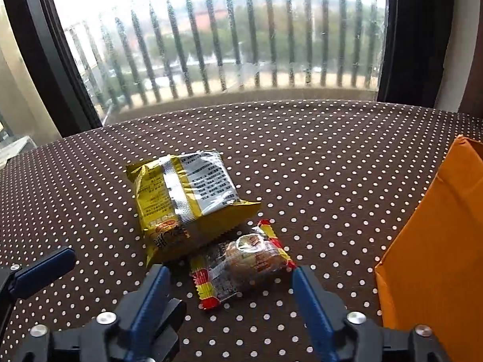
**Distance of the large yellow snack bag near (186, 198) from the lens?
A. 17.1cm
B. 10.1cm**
A

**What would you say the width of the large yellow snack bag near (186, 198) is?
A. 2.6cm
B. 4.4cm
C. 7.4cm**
C

